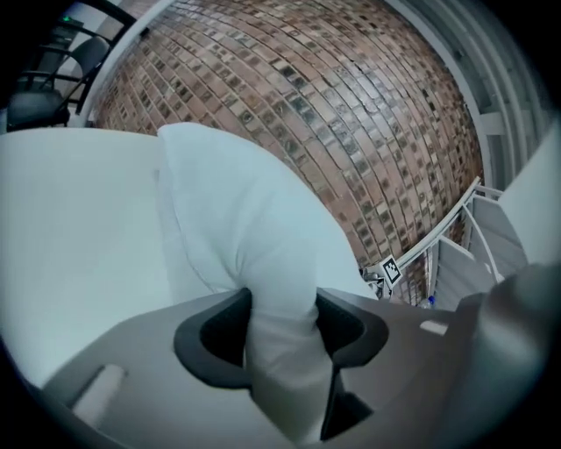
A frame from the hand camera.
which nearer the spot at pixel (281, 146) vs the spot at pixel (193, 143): the spot at pixel (193, 143)
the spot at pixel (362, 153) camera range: 41.9 centimeters
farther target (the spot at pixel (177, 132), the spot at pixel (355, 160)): the spot at pixel (355, 160)
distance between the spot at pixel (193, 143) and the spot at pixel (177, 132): 3.9 centimeters
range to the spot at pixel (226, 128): 41.7 centimeters
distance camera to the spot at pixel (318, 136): 41.3 centimeters
